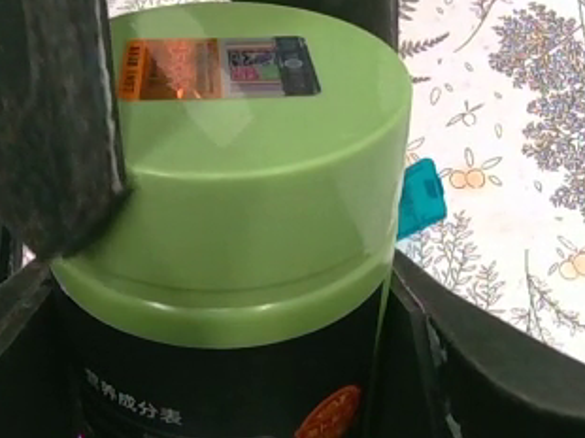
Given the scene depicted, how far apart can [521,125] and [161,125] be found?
314mm

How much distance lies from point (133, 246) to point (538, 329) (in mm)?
288

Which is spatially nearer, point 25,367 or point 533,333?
point 25,367

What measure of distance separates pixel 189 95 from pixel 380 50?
0.093 feet

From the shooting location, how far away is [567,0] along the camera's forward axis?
38.6 centimetres

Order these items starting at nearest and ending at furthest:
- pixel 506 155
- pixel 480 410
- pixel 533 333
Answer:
pixel 480 410
pixel 533 333
pixel 506 155

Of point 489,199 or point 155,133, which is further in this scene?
point 489,199

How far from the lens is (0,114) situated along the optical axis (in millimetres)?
71

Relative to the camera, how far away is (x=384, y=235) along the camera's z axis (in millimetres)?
95

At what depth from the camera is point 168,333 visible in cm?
8.7

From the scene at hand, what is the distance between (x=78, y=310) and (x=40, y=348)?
1.5 centimetres

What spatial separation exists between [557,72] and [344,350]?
315 mm

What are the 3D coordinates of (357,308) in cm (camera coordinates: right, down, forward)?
(0.8, 1.1, 9.6)

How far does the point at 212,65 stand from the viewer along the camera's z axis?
9.4cm

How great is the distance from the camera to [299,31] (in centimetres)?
10.4

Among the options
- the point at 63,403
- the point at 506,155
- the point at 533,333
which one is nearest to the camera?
the point at 63,403

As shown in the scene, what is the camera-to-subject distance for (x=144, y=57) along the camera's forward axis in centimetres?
9.6

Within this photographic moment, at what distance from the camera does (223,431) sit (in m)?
0.096

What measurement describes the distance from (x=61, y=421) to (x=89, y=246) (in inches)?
1.80

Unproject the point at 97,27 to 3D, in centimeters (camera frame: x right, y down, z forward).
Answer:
(-1.9, -1.8, 6.8)

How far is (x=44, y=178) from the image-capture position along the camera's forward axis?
0.073 meters

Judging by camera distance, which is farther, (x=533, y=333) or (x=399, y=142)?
(x=533, y=333)

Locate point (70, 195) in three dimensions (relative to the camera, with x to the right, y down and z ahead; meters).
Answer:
(-0.022, -0.002, 0.072)
